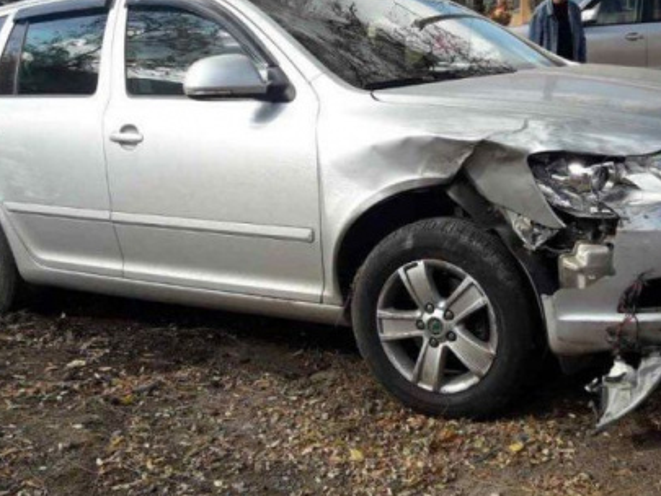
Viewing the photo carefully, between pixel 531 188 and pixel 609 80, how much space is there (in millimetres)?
1004

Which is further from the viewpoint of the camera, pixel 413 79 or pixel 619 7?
pixel 619 7

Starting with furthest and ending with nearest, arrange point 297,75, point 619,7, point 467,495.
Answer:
point 619,7
point 297,75
point 467,495

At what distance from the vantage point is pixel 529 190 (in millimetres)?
3473

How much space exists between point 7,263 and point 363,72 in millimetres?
2234

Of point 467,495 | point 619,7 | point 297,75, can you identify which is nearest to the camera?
point 467,495

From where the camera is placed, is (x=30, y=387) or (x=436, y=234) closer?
(x=436, y=234)

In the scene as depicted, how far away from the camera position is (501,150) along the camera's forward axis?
11.7 ft

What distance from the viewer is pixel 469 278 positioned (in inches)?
143

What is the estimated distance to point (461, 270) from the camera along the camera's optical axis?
3.66 metres

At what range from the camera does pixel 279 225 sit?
4166 mm

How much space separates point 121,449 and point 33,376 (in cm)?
99

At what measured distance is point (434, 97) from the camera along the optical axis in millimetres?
3936

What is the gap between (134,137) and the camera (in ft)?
15.1

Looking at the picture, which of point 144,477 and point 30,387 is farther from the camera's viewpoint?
point 30,387

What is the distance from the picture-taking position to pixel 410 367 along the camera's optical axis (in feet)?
12.8

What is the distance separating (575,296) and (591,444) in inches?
20.2

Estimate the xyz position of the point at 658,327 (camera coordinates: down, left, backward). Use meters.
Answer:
(0.26, -1.07, -3.43)

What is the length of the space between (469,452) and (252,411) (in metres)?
0.94

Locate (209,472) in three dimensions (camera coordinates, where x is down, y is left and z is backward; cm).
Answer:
(75, 40, -364)

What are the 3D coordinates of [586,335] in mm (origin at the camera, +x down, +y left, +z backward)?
(287, -839, -3462)

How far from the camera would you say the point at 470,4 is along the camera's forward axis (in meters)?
22.5

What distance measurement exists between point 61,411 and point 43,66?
70.7 inches
